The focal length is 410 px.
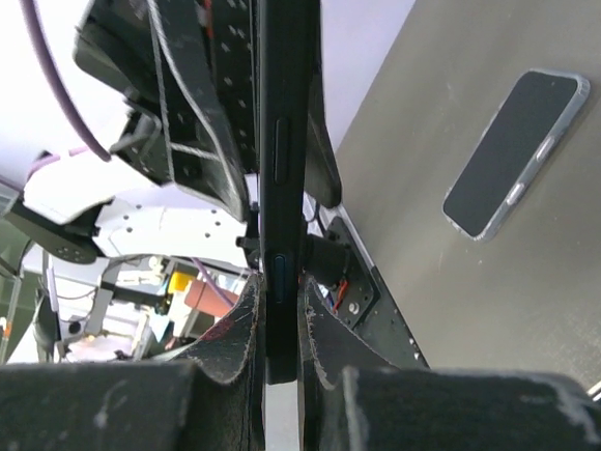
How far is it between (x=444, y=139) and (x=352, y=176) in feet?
0.69

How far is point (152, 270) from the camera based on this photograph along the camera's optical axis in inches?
55.03

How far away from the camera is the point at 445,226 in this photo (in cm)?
41.1

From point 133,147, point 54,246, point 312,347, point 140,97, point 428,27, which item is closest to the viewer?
point 312,347

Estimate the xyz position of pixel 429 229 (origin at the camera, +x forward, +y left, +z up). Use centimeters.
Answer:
(43.3, -13.7, -0.4)

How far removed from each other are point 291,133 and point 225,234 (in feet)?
1.35

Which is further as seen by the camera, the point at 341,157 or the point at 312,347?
the point at 341,157

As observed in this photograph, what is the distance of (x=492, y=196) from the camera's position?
35.0cm

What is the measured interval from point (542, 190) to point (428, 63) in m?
0.29

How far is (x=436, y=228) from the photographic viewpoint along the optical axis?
42.2 cm

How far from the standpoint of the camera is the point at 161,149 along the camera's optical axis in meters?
0.34

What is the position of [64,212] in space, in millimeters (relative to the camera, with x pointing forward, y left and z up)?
(454, 267, 15)

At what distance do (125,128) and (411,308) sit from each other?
0.32 metres

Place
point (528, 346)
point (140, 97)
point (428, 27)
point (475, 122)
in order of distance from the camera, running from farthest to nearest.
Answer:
point (428, 27), point (475, 122), point (140, 97), point (528, 346)

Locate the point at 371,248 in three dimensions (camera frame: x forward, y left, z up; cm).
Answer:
(53.1, -9.2, -3.0)

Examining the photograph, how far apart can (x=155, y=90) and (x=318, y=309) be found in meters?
0.26

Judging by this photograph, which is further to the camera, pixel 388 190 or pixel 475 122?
pixel 388 190

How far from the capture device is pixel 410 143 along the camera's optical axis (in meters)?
0.52

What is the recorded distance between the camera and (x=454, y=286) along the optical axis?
373 millimetres

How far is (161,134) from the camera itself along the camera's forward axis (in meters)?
0.33

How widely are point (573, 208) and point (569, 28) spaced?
16.9 cm

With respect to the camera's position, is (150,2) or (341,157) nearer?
(150,2)

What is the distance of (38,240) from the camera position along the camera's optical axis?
0.48 m
